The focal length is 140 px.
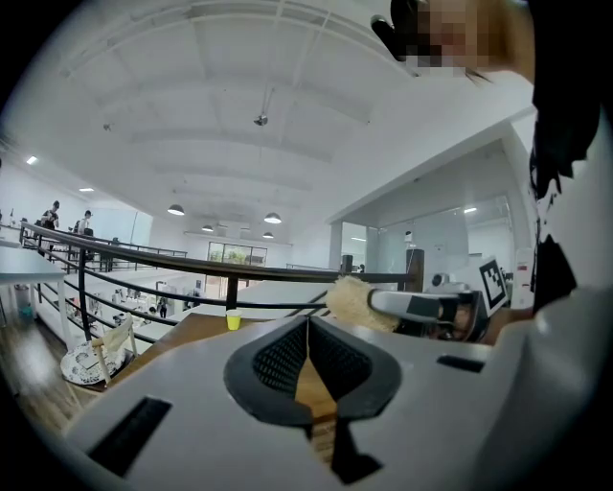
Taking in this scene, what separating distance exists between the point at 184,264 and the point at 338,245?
135.34 inches

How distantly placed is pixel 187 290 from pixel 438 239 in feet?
26.85

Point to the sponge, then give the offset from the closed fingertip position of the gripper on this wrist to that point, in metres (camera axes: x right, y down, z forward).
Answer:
(351, 302), offset (0.044, 0.010, 0.041)

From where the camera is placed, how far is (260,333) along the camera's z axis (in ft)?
0.25

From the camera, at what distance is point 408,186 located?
2707 mm

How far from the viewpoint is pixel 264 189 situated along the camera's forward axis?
169.61 inches

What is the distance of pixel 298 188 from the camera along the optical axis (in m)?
4.29

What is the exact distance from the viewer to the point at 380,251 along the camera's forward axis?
4059 millimetres

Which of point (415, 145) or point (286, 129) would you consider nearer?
point (415, 145)

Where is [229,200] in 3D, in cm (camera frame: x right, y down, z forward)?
(-271.5, -158.9, 474.0)

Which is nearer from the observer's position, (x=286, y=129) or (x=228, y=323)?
(x=228, y=323)

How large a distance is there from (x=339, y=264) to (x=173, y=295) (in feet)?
11.29

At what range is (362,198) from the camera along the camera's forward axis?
2.27 metres

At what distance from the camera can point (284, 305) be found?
34.13 inches

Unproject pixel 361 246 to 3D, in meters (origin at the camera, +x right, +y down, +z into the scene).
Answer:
(1.661, 0.049, 4.133)

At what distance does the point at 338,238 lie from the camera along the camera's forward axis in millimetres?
3759

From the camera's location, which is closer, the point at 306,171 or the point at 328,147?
the point at 328,147

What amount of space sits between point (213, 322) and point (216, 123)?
3.51m
